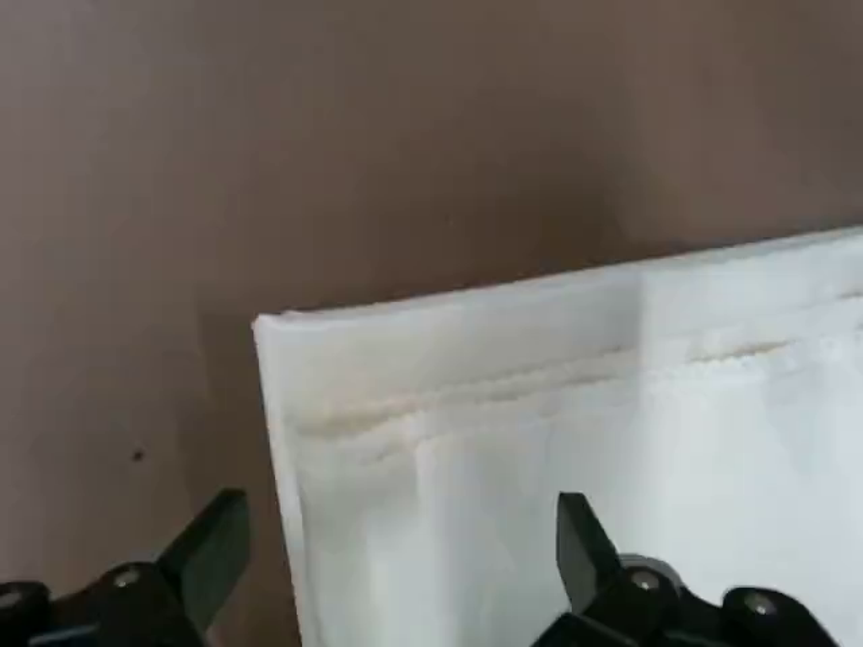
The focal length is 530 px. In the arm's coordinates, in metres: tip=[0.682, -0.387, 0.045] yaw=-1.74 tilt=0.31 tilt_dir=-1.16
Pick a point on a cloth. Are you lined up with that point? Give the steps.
Cloth: pixel (684, 390)
Going straight down, the gripper lands at: (386, 473)
Gap right in the image ≈ 0.124 m
Gap up in the image ≈ 0.028 m
Image right, in the arm's axes = (cos(yaw), sin(yaw)) = (cos(-1.74), sin(-1.74)) = (-0.168, -0.986)
Image up, in the arm's axes = (-sin(yaw), cos(yaw)) = (0.986, -0.168)
Move = gap right × image right + gap up × image up = 0.124 × (-0.168, -0.986) + 0.028 × (0.986, -0.168) = (0.007, -0.127) m
Target = tip + move = (0.682, -0.387) + (0.007, -0.127) = (0.689, -0.514) m
Distance to move = √(0.007² + (-0.127)²) = 0.127 m
Lined up (within 0.02 m)? 0.127 ≥ 0.02, so no
